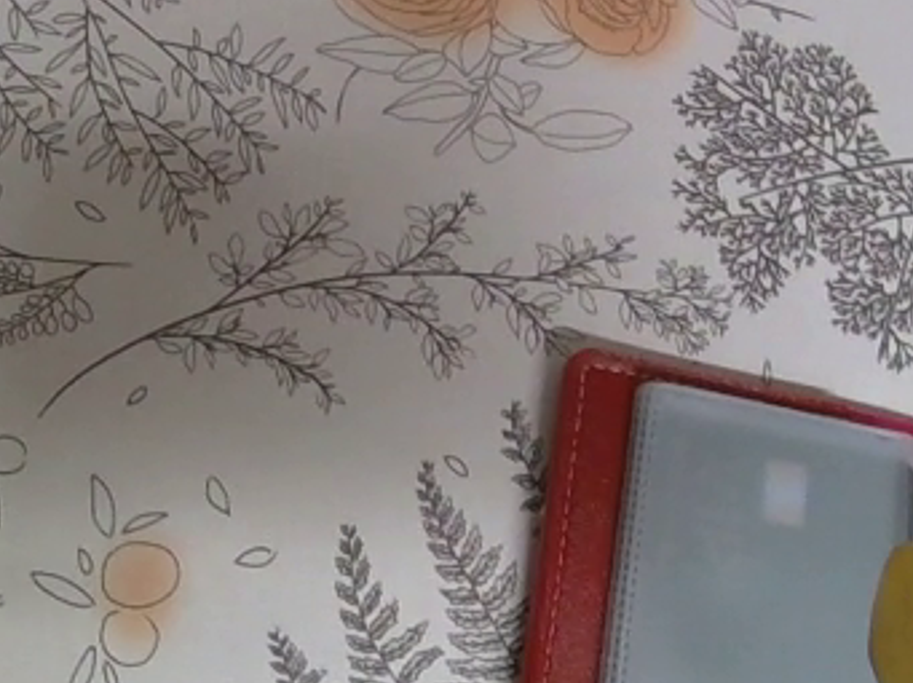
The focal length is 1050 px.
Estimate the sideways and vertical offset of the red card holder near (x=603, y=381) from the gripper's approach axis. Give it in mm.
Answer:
Right 46 millimeters, then down 39 millimeters.
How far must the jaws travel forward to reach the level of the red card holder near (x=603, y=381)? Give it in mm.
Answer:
89 millimeters.
